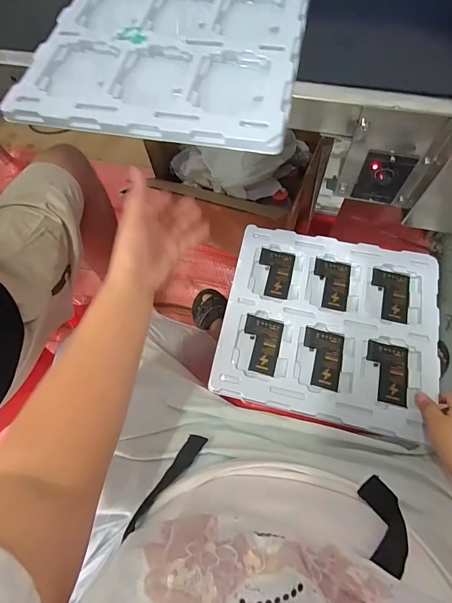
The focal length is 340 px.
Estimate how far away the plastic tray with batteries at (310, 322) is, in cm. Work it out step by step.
Endpoints: (224, 314), (440, 366)
Physical size ≈ 34.3 cm
Size in pixels = sqrt((440 - 224)^2 + (366 - 314)^2) = 222 px
Distance from the camera = focal length * physical size / size in pixels = 340 * 34.3 / 222 = 52.5 cm
